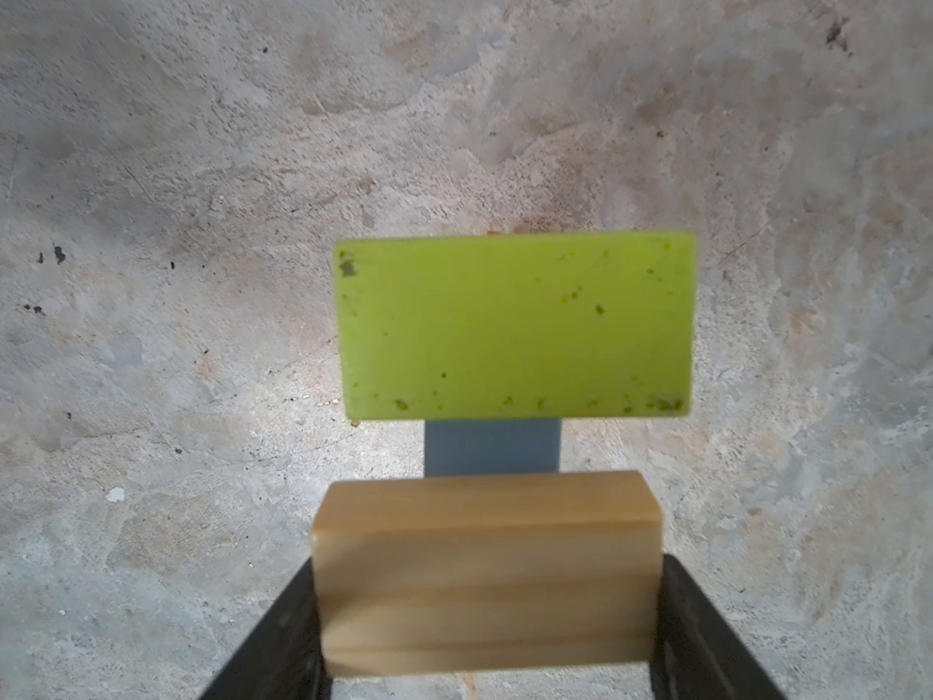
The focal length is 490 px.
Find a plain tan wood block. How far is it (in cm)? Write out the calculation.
Location: (466, 572)
Edge pixels: (315, 580), (660, 566)
Size in the image = √((660 − 315)² + (580 − 566)²) = 345 px
True size ≈ 5.8 cm
Distance from the camera = focal length × true size ÷ size in the image = 490 × 5.8 ÷ 345 = 8.2 cm
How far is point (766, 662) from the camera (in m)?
0.222
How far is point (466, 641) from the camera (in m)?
0.084
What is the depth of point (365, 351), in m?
0.083
